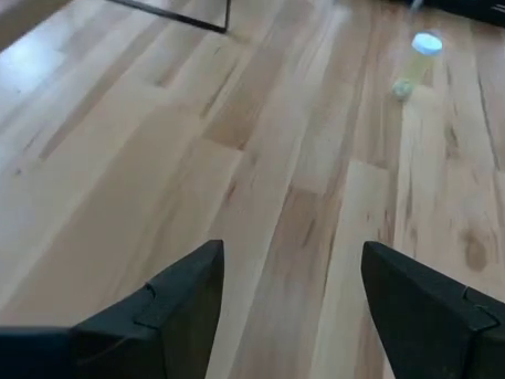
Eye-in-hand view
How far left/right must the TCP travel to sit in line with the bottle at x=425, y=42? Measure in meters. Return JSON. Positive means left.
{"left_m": -0.134}
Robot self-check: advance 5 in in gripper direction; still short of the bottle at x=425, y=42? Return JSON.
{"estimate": true}
